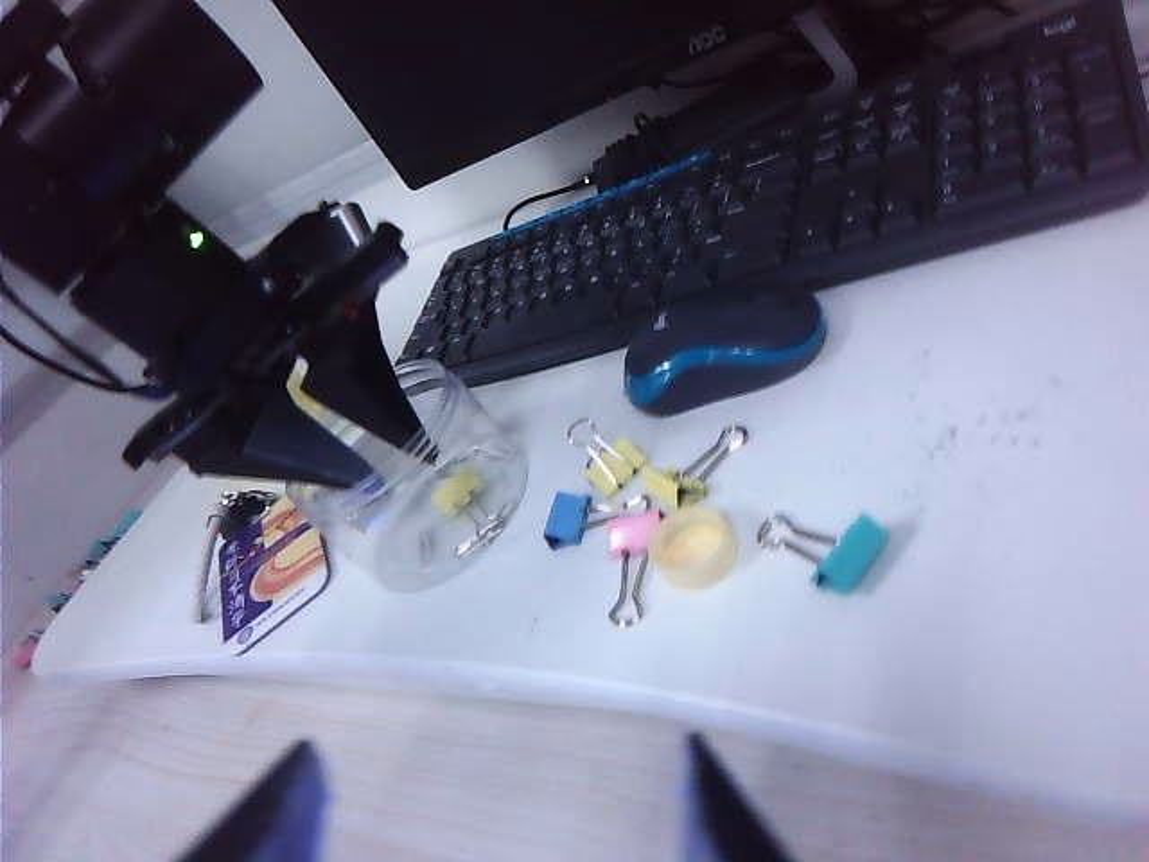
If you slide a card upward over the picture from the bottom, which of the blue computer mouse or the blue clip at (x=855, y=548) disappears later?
the blue computer mouse

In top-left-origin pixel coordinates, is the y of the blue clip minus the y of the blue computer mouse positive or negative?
positive

